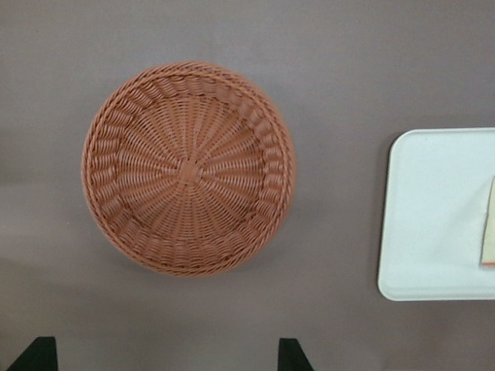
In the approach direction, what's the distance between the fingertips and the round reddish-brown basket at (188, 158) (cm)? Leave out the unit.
40.7
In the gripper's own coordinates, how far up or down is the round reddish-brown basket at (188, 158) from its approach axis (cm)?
8.0 up
